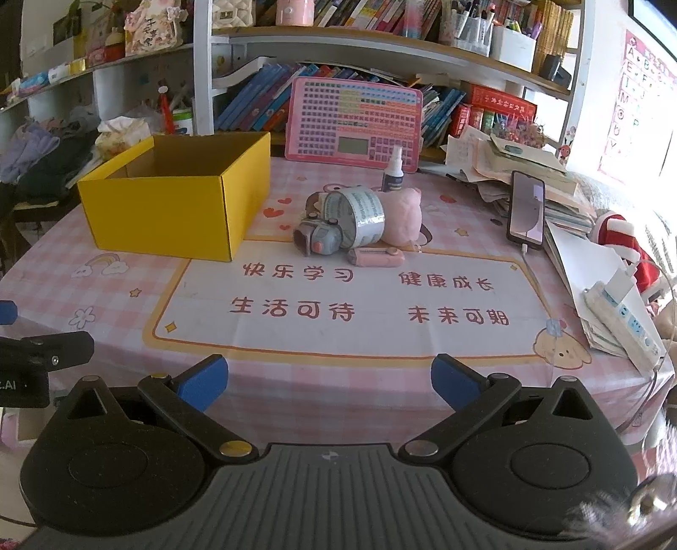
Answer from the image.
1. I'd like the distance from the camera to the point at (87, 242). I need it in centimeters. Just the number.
41.1
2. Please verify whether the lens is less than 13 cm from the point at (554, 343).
No.
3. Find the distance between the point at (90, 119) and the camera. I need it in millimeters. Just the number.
575
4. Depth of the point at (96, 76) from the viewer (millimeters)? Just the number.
605
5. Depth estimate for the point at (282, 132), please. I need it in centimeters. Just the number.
75.9
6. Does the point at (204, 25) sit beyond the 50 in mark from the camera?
No.
